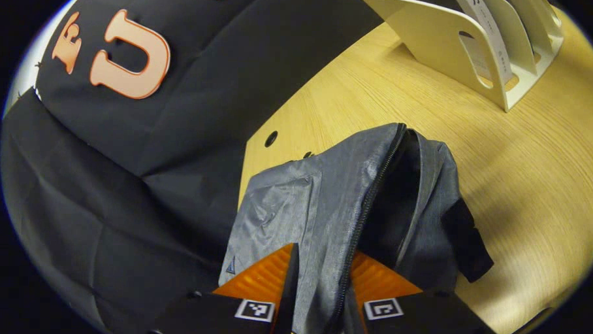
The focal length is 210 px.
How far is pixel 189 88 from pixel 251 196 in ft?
1.37

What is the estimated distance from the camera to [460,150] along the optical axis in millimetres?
183

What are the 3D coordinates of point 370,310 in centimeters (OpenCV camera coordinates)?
(2.9, 6.7, 6.2)

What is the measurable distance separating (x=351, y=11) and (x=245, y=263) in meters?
0.75

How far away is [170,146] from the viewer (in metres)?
0.66

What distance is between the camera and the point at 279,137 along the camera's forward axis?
54.2 centimetres

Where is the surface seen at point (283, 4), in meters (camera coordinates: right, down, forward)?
(-0.045, -0.487, 0.394)

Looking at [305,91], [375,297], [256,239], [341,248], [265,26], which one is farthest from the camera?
[305,91]

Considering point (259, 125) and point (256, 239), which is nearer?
point (256, 239)

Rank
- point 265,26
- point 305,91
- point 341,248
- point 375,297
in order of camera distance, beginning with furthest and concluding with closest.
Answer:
point 305,91, point 265,26, point 341,248, point 375,297

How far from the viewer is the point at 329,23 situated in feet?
1.51

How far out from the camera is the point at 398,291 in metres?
0.07

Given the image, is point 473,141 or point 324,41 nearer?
point 473,141

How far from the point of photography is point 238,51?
0.48 meters

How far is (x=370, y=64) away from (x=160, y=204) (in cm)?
95.0

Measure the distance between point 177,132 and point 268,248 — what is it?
566 mm

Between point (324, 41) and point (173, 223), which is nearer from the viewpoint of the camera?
point (324, 41)

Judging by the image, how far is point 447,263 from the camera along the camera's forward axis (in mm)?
127

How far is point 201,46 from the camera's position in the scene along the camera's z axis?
438 millimetres

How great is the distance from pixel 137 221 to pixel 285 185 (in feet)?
2.22

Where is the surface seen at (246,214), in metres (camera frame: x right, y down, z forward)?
(-0.099, 0.106, 0.393)

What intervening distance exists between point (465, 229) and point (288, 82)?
0.61m

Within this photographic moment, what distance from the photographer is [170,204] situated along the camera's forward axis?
31.13 inches
